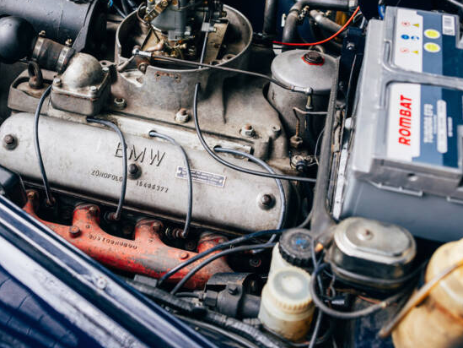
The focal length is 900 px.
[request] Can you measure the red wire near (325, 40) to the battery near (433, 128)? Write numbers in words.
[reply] four hundred forty-four millimetres
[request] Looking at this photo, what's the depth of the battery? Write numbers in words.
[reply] one thousand millimetres
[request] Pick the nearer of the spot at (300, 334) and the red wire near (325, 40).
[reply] the spot at (300, 334)
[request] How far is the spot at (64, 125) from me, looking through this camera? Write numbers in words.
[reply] one thousand three hundred seventeen millimetres
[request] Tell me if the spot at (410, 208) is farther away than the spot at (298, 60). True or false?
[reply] false
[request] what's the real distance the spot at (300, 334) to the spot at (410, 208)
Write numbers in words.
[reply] one hundred ninety-three millimetres
